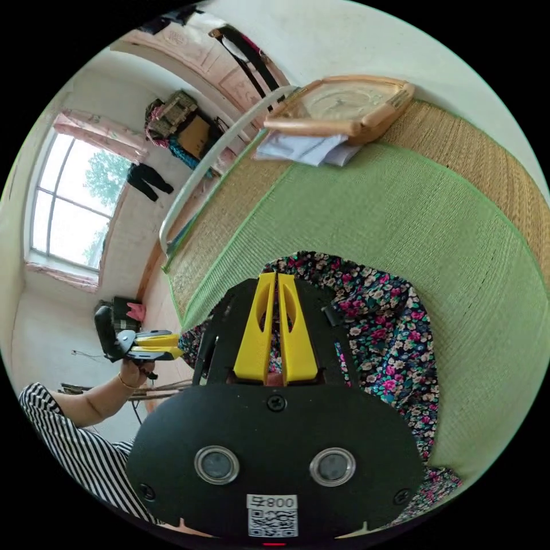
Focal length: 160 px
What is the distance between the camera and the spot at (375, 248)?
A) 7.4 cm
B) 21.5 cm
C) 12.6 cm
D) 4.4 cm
B) 21.5 cm
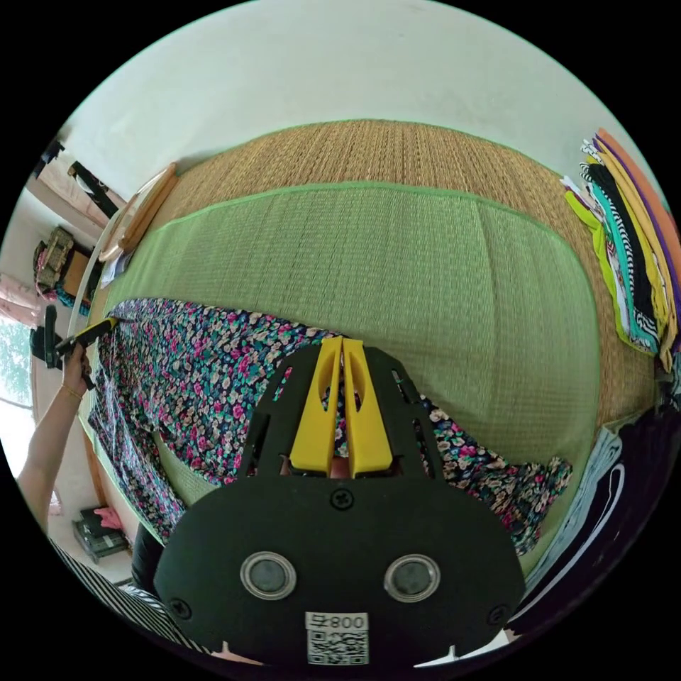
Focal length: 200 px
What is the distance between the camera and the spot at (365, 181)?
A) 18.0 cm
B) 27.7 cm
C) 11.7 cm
A) 18.0 cm
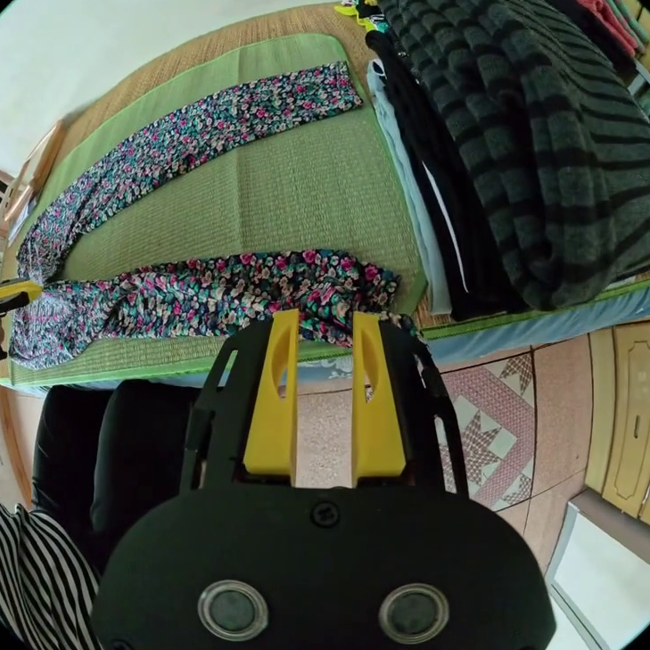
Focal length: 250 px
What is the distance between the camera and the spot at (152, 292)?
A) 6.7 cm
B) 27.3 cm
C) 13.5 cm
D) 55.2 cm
B) 27.3 cm
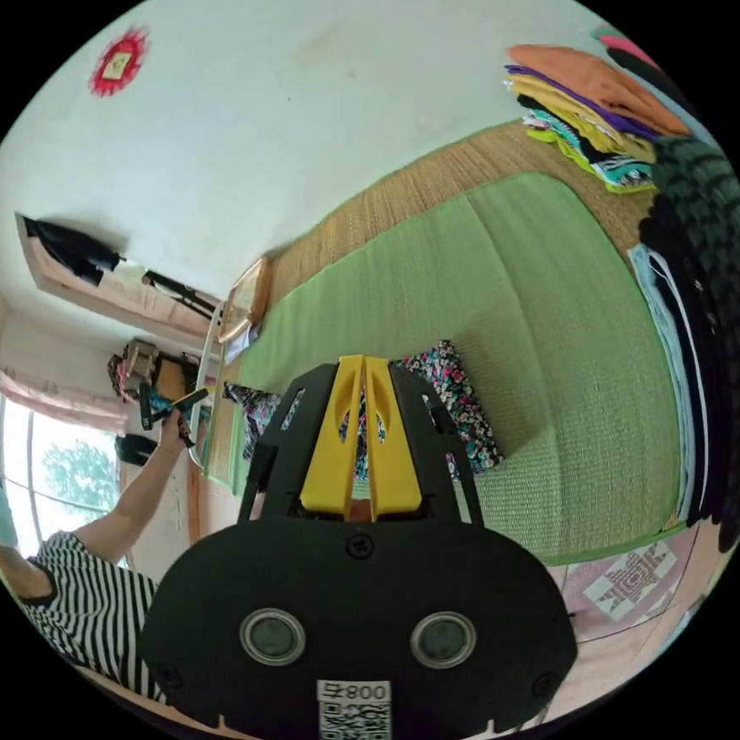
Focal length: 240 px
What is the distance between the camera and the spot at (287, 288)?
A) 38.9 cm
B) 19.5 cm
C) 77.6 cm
C) 77.6 cm
